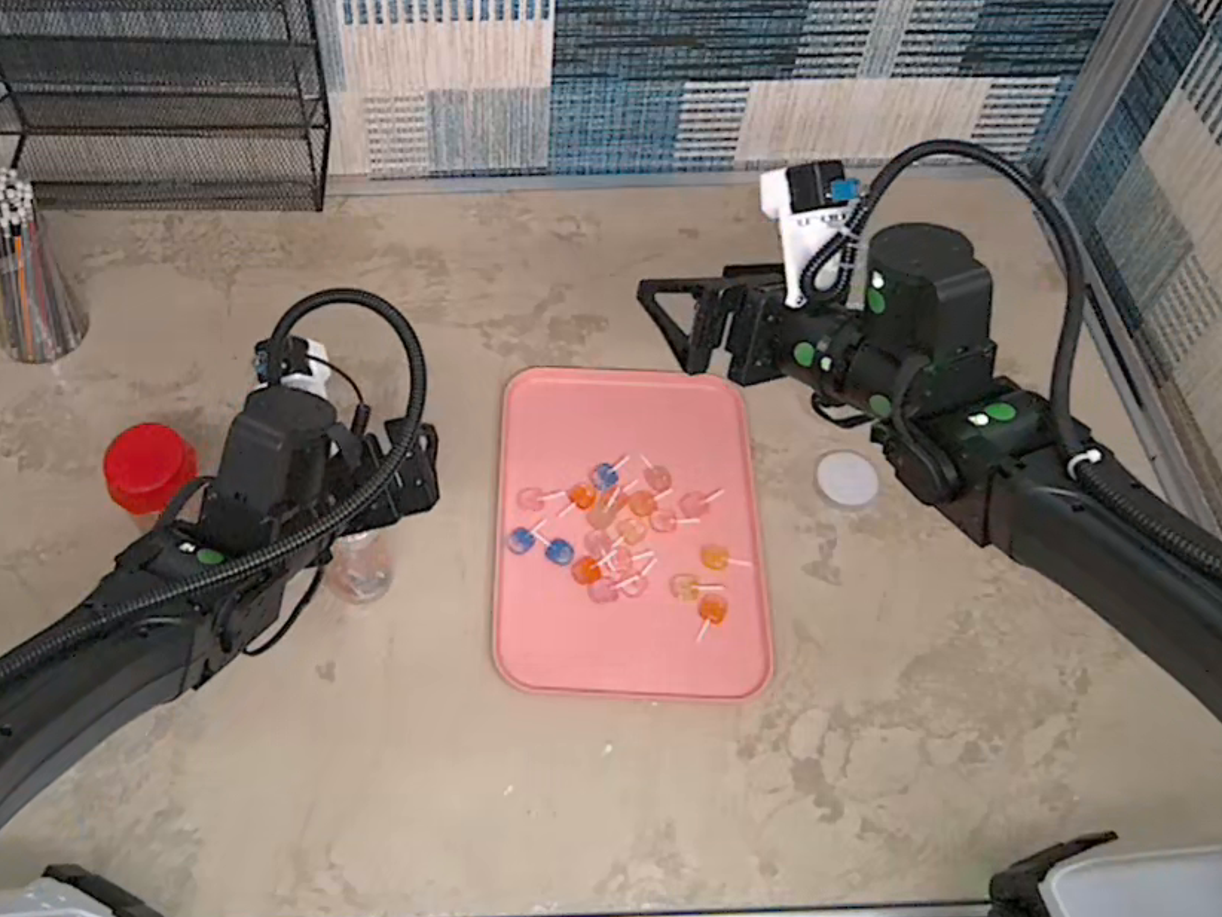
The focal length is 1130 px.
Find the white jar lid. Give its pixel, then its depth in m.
(842, 477), 0.998 m
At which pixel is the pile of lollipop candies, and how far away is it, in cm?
(620, 528), 96.8 cm
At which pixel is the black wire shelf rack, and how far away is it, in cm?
(110, 40), 112.5 cm
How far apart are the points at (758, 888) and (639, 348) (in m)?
0.475
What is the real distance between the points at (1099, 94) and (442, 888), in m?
0.998
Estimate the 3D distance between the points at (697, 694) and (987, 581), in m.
0.271
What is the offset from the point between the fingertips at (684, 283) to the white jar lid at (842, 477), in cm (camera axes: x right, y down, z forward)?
17.2, 17.1, 17.5
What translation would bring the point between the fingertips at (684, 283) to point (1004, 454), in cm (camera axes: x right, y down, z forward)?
12.7, 9.2, -22.5
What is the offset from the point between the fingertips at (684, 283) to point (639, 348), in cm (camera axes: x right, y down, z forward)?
0.8, 6.1, 27.5
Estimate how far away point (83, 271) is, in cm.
117.2
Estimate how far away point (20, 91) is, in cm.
114.7
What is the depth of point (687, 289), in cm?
74.0
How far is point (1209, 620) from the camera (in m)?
0.489
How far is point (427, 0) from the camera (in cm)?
110.5
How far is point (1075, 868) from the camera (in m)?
0.640
